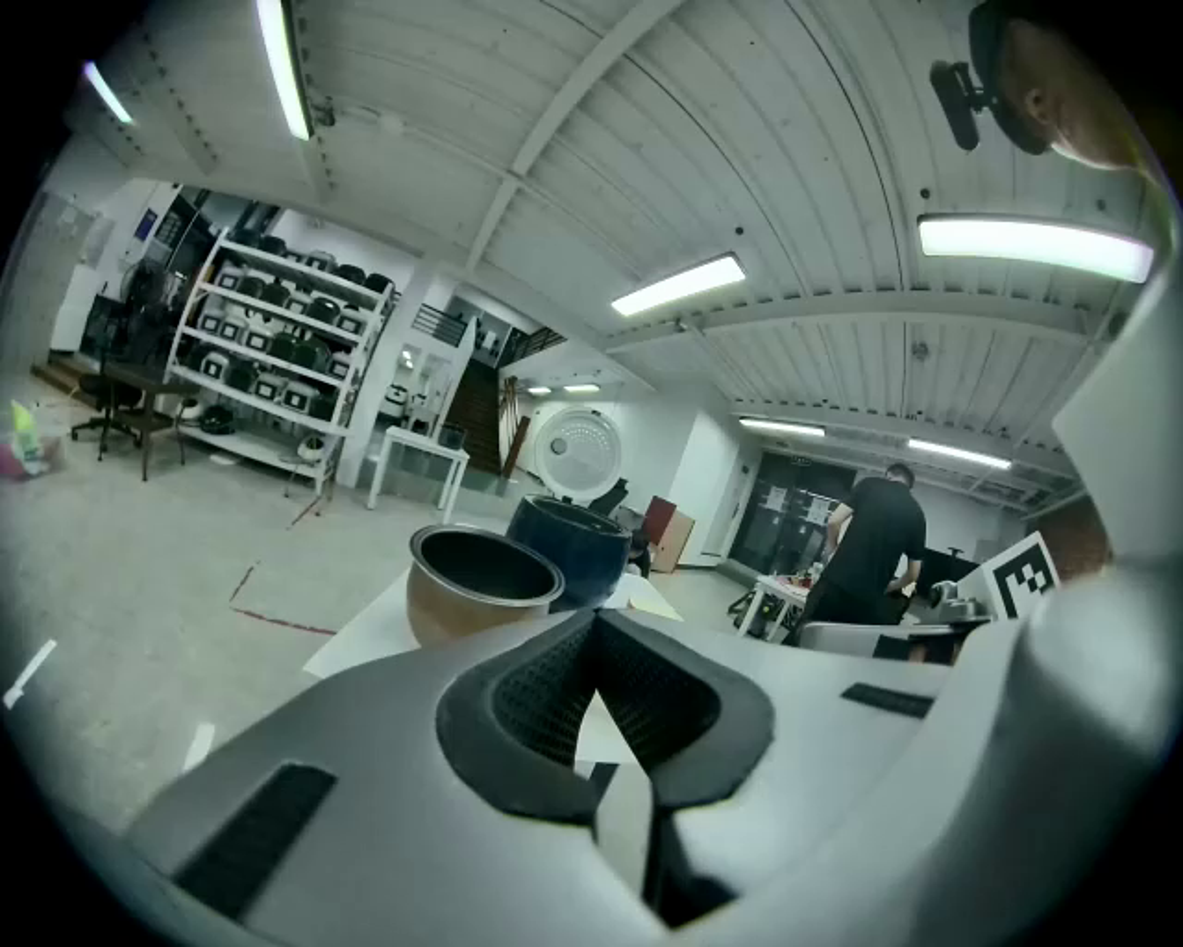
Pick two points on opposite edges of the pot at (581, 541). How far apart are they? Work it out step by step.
Real span ~ 25.5 cm
Edges: (506, 531), (616, 580)
Span in the image = sqrt((616 - 506)**2 + (580 - 531)**2) = 120 px
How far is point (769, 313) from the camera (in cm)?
188.1
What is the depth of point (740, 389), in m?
3.624
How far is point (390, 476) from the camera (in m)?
2.702
